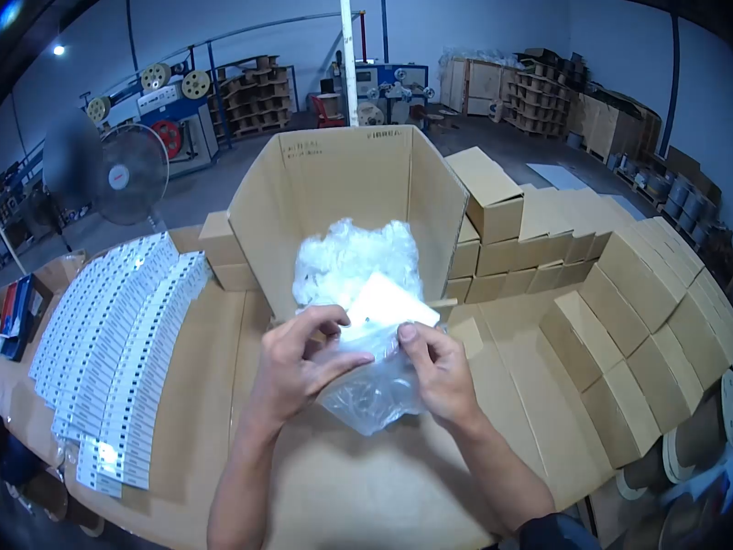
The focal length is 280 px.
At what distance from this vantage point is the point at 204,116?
144.79 inches

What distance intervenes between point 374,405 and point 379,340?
7.5 centimetres

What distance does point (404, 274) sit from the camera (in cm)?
63.9

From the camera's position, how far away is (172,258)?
2.226 feet

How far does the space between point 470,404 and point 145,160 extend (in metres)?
1.331

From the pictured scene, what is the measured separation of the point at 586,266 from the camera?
0.631 meters

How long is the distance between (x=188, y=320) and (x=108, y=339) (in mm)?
246

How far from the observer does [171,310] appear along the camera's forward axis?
0.600 metres

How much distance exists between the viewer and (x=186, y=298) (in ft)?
2.204

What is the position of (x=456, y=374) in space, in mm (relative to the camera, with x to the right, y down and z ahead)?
(85, 94, 246)

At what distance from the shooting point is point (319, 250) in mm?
660

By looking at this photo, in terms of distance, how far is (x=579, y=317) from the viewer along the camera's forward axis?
0.503 m

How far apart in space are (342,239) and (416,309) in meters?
0.393

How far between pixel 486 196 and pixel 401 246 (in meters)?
0.241

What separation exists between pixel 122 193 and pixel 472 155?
1289 mm

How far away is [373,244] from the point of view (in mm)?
689

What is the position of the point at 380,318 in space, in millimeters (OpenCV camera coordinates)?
(15, 46, 297)

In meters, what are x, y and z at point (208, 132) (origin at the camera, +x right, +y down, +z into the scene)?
(-2.683, -2.431, 3.820)
